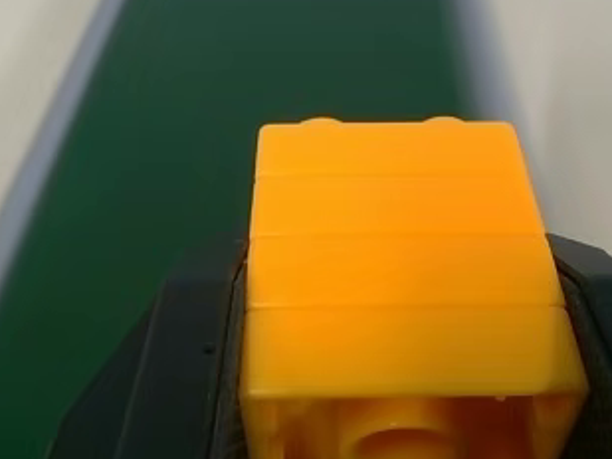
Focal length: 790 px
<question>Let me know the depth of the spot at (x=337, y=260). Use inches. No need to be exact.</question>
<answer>about 3 in</answer>
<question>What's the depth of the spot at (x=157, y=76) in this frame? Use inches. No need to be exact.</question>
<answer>about 6 in</answer>
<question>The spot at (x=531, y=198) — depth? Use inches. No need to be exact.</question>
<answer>about 3 in</answer>
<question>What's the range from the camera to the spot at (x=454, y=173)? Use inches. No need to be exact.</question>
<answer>about 3 in</answer>
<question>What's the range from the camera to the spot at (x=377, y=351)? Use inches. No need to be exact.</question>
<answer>about 3 in</answer>
